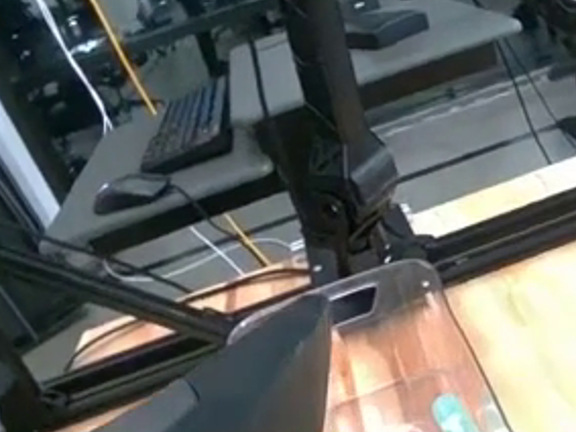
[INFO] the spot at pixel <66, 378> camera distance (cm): 74.2
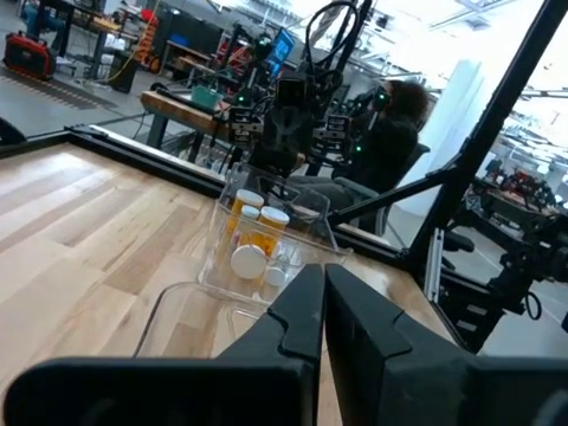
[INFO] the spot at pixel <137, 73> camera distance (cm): 530.5
